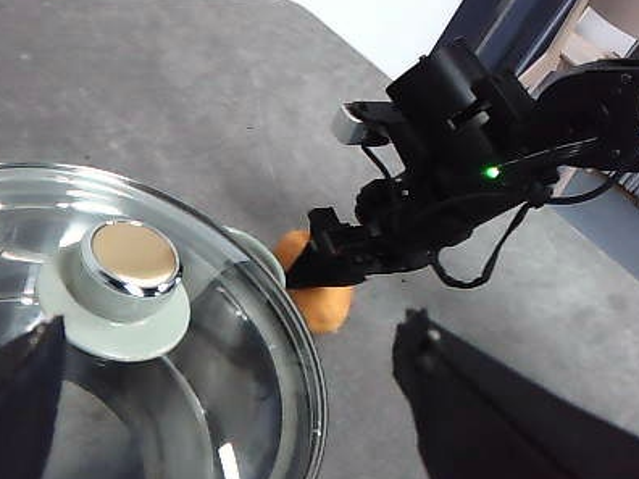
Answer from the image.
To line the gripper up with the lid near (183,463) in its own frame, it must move 8.9 inches down.
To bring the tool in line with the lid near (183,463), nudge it left.
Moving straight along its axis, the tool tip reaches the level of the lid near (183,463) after 9.0 inches.
